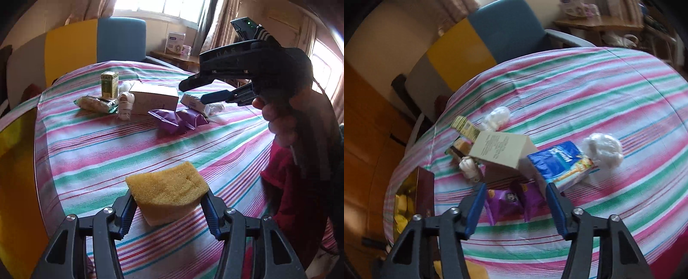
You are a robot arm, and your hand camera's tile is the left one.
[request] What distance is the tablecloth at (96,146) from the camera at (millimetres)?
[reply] 181 mm
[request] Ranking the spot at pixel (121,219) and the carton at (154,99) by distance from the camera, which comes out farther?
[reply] the carton at (154,99)
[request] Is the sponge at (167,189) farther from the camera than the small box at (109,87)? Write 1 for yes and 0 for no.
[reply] 0
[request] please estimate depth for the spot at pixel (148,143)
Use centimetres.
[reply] 20.6 cm
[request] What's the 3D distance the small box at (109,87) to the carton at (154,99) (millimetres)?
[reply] 111 mm
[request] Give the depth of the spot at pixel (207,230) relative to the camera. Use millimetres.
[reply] 125 mm
